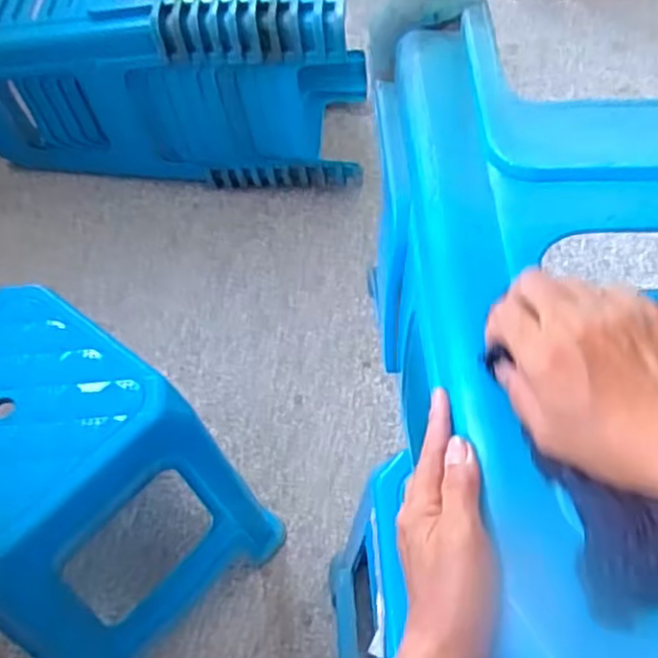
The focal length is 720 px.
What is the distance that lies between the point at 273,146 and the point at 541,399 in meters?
1.341

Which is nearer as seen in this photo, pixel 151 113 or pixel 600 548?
pixel 600 548

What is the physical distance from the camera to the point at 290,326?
1.477 meters

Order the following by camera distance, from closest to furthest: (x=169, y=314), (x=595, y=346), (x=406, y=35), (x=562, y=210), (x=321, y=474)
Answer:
(x=595, y=346)
(x=562, y=210)
(x=406, y=35)
(x=321, y=474)
(x=169, y=314)

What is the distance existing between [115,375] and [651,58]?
1.823m

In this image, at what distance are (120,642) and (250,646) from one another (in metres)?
0.201

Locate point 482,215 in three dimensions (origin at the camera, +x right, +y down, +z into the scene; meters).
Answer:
(0.100, -0.072, 0.468)

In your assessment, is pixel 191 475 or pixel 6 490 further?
pixel 191 475

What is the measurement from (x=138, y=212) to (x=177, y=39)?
40.7 cm

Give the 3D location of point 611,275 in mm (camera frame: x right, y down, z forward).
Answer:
(609, -114, 1520)

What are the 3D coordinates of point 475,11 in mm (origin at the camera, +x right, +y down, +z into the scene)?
(105, -221, 528)

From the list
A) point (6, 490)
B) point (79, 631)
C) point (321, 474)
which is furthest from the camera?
point (321, 474)

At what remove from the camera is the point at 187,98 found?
5.063ft

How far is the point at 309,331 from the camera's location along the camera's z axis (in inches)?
57.63

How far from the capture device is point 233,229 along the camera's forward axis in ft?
5.422

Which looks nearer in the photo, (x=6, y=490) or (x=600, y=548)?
(x=600, y=548)

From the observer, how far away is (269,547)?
1.151m

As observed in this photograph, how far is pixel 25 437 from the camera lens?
2.637ft

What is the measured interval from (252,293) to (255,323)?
3.09 inches

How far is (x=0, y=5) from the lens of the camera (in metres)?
1.665

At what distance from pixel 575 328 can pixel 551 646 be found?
0.557ft

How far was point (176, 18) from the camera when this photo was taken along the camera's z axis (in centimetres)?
143.7

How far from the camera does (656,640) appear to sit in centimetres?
34.6
